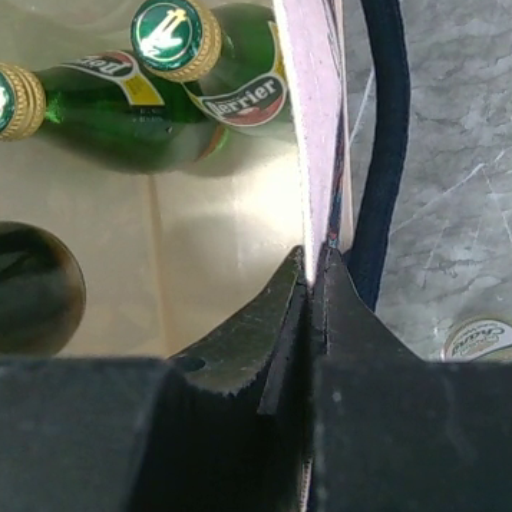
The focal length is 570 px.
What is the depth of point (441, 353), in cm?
37.4
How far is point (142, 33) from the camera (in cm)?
18.3
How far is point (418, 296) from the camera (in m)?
0.37
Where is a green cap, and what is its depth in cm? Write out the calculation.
Pixel: (175, 35)
Opposite edges: (132, 23), (219, 52)
Apparent span = √((219 - 132)² + (52 - 23)²) = 92 px
True span ≈ 2.9 cm
Depth = focal length × true span / apparent span = 570 × 2.9 / 92 = 18.0 cm
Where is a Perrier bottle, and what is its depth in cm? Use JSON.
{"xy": [99, 106], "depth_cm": 24.1}
